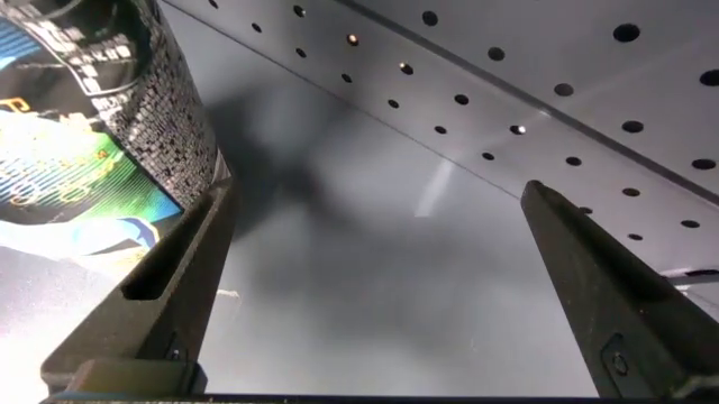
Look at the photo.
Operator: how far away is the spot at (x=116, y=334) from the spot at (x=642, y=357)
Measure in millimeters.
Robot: 98
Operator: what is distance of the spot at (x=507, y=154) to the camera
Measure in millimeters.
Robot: 174
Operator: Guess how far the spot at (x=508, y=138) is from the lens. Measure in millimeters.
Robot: 165
